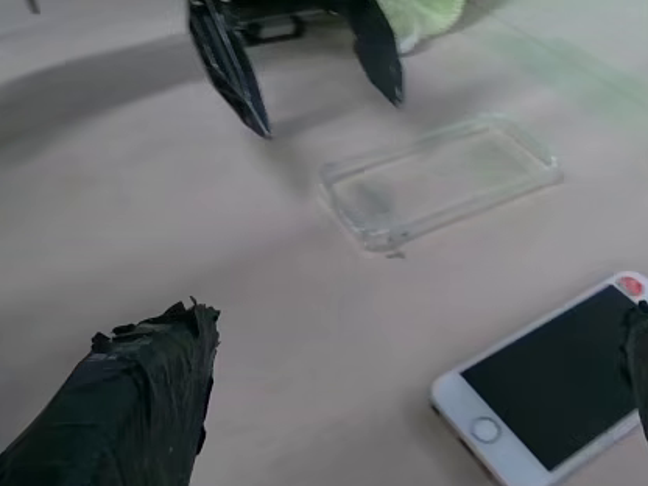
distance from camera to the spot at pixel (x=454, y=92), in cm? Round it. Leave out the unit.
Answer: 37
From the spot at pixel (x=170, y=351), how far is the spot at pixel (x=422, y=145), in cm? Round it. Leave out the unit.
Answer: 27
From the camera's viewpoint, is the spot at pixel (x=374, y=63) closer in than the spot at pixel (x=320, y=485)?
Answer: no
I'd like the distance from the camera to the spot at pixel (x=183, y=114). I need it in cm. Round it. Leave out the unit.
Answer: 36
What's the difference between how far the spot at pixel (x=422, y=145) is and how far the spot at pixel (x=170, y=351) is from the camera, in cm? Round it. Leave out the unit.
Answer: 25
